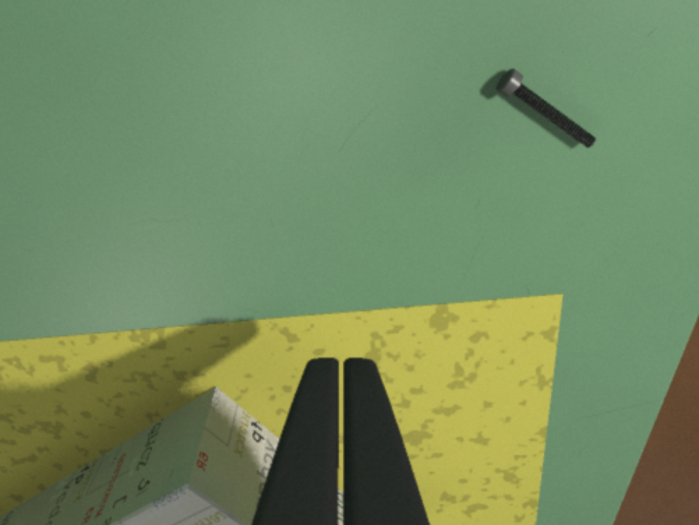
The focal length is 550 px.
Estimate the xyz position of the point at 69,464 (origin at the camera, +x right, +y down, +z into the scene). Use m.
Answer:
(-0.102, 0.074, 0.196)

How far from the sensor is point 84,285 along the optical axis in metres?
0.15

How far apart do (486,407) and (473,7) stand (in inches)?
4.73

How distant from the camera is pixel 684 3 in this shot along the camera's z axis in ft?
0.38

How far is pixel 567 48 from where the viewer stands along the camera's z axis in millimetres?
120

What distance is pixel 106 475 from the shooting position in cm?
17.8

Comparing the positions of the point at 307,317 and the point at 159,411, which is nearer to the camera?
the point at 307,317

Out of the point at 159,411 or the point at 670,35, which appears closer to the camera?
the point at 670,35

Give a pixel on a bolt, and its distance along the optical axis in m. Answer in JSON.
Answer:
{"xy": [542, 106], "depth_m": 0.123}

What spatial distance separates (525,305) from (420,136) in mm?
60

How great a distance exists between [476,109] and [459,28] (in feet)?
0.06

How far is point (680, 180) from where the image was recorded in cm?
13.7

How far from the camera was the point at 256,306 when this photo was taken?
0.16 meters

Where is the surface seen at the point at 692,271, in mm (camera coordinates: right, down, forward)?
(93, 3, 151)

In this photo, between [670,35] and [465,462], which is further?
[465,462]

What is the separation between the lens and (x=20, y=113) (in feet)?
0.42

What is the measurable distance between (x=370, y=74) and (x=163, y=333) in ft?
0.32

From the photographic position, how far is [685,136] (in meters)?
0.13
